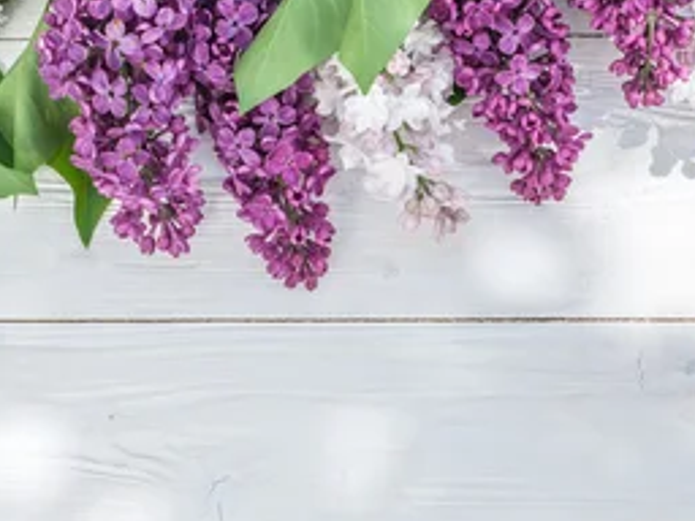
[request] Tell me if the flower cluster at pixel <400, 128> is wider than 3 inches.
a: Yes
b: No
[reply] b: No
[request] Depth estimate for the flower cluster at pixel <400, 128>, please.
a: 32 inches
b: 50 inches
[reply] a: 32 inches
